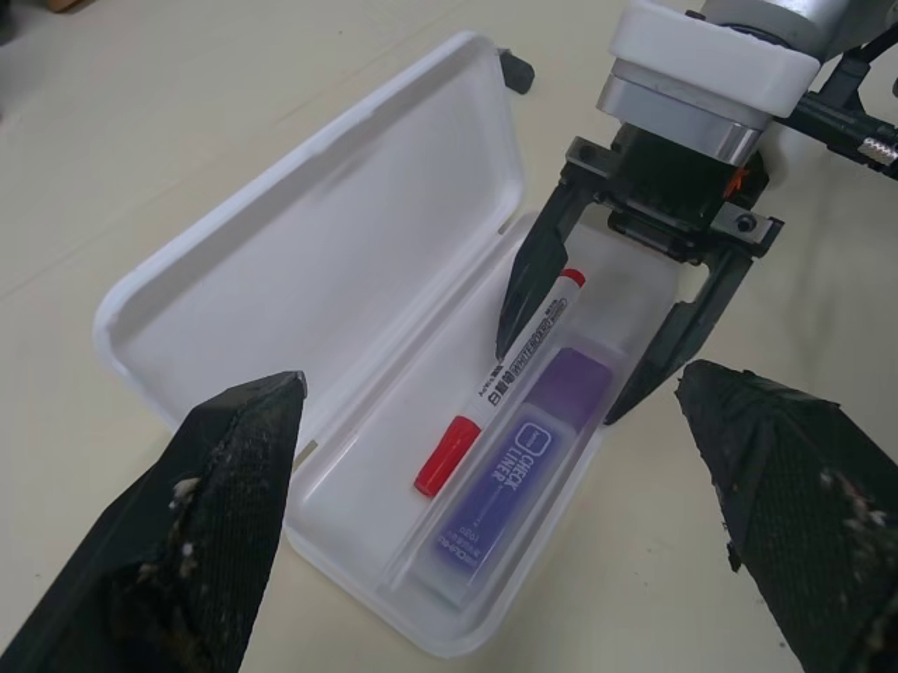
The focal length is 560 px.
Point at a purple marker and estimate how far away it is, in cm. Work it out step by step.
Pixel: (559, 407)
Endpoints: (439, 589), (591, 358)
Size in the image = sqrt((591 - 439)**2 + (589 - 358)**2) = 277 px
Real size ~ 11.3 cm
Distance = focal length * real size / size in the image = 560 * 11.3 / 277 = 22.8 cm
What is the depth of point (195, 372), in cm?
16.8
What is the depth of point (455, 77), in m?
0.227
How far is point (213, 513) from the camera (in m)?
0.065
